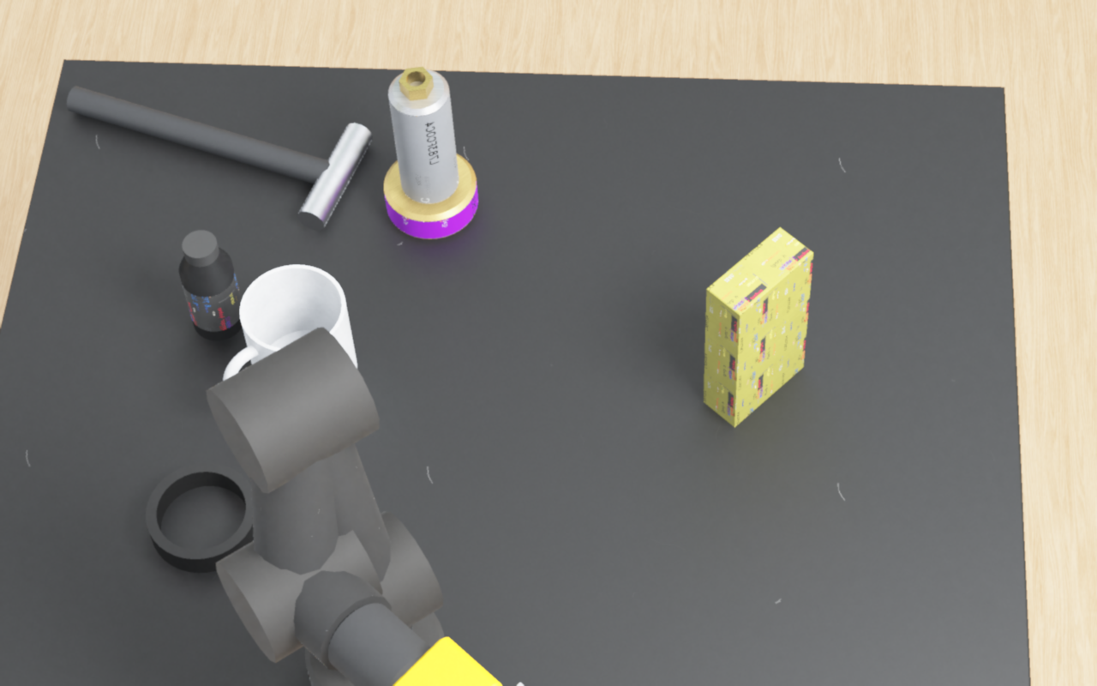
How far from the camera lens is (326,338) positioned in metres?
1.756

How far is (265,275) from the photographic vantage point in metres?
2.105

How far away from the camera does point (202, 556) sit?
2038 millimetres

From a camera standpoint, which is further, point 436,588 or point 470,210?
point 470,210

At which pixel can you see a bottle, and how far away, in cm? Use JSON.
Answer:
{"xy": [210, 286], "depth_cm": 212.3}

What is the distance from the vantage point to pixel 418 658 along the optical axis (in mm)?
1745

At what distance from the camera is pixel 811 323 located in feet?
7.137

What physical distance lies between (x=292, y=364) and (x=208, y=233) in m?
0.402

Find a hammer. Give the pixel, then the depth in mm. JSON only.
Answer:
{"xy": [240, 148], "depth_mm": 2282}

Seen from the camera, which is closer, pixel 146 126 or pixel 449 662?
pixel 449 662

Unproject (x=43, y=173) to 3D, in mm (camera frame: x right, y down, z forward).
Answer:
(-476, -160, 2304)

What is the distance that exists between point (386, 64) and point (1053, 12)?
37.47 inches

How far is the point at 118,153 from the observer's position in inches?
91.09

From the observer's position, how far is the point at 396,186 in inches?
87.99

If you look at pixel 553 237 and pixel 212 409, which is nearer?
pixel 212 409

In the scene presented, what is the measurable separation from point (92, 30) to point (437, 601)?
6.102 ft

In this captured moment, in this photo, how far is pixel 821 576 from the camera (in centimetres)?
203.3

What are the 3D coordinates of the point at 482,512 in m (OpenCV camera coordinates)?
(-0.057, 0.144, 2.080)

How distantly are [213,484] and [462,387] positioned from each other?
23.3 cm
